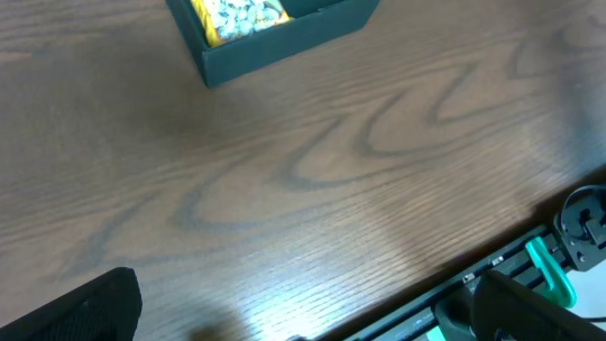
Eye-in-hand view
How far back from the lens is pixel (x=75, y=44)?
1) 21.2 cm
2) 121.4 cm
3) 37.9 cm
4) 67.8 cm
3
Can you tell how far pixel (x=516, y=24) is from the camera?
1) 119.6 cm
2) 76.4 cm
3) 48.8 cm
3
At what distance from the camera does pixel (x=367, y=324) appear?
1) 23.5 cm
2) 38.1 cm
2
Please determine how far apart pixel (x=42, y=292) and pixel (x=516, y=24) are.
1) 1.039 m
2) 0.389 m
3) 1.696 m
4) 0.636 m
4
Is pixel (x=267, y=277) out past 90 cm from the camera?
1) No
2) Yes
1
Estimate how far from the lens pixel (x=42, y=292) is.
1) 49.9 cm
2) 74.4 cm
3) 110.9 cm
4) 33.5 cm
4
